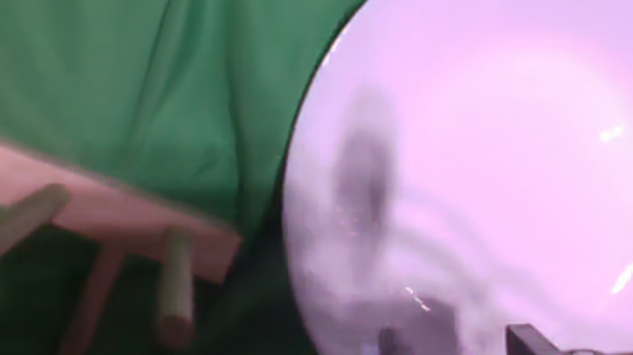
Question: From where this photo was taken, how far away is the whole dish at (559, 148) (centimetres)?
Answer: 31.1 centimetres.

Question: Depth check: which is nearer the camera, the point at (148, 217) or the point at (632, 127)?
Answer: The point at (148, 217).

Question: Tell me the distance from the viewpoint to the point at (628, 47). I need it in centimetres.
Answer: 30.3 centimetres.

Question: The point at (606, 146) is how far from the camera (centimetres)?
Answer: 31.5 centimetres.

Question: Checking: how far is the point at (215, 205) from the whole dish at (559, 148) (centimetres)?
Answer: 13.7 centimetres.

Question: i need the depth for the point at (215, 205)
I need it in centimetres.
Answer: 29.0 centimetres.

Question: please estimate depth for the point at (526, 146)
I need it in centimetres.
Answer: 30.8 centimetres.

